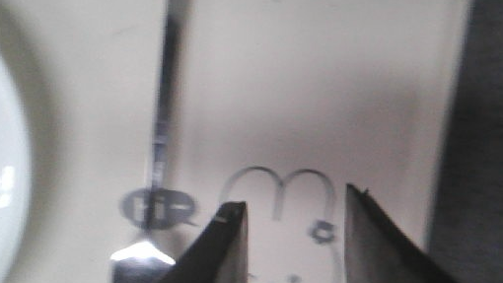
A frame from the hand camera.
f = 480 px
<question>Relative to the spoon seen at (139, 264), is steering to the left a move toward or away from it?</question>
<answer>toward</answer>
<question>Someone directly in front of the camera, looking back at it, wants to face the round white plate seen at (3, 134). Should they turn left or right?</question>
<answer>right</answer>
